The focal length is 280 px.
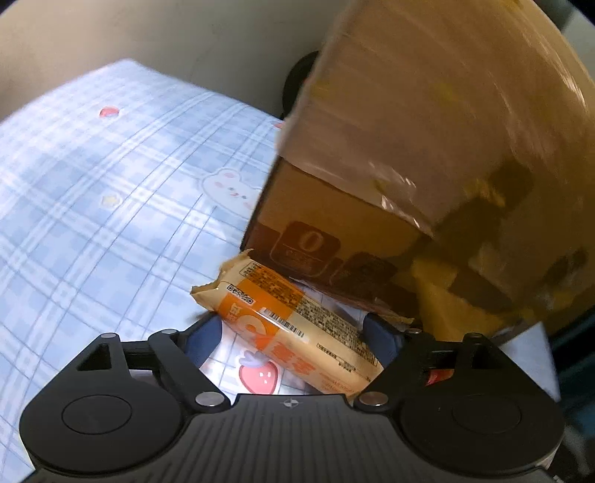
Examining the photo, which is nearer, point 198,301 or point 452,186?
point 452,186

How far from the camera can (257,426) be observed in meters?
0.051

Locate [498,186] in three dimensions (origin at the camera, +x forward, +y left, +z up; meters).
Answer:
(0.108, -0.103, 0.032)

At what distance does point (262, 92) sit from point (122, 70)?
3.407ft

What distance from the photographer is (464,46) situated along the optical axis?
0.228 ft

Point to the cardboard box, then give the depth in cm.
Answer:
(409, 130), 10.4 cm

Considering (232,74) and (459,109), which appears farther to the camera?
(232,74)

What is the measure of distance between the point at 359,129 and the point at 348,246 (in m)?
0.076

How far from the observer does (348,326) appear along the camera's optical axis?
0.150 metres

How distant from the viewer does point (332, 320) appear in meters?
0.148

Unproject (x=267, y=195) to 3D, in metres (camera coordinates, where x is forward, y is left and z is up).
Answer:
(0.154, 0.013, 0.030)

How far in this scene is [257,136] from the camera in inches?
12.65

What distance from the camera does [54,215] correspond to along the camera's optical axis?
0.510 ft

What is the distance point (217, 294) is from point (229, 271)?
0.052ft

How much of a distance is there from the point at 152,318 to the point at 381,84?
171mm

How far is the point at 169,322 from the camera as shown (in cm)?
15.5

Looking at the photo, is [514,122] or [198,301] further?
[198,301]

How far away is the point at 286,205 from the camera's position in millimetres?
153
